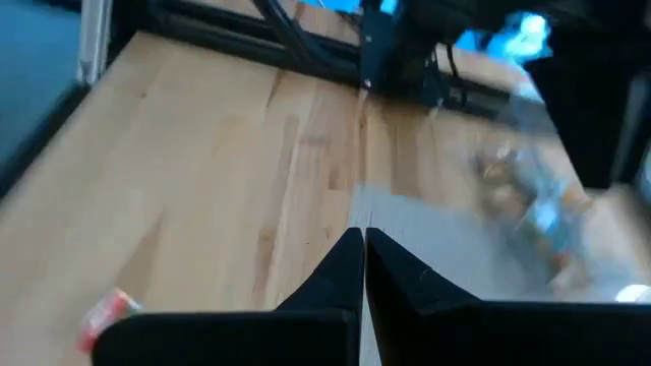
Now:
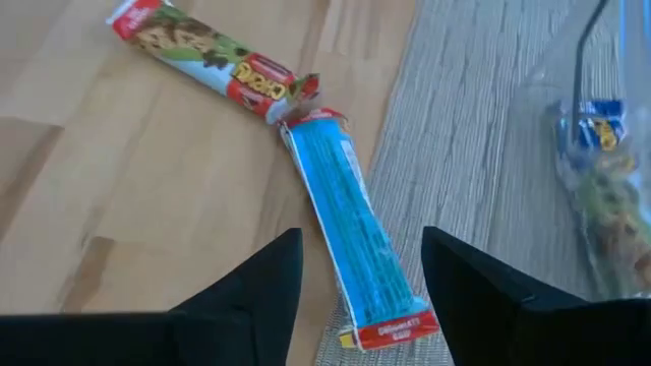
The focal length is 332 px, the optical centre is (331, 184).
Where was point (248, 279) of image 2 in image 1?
on the gripper
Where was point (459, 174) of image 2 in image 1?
out of view
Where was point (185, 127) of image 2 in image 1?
out of view
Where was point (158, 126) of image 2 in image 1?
out of view
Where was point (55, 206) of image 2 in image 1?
out of view
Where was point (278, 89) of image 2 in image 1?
out of view
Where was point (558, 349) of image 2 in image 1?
on the gripper
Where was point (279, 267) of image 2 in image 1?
on the gripper
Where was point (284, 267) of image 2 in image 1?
on the gripper
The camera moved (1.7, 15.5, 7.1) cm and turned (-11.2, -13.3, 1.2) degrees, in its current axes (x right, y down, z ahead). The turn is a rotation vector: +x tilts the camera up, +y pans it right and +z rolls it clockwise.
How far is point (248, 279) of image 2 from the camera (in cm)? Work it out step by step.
Match in image 1: it moves with the camera, so can't triangulate
Depth by eye ≈ 7.0 cm
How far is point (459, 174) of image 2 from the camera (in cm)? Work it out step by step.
Match in image 1: out of view, so can't triangulate
Depth by eye ≈ 19.2 cm
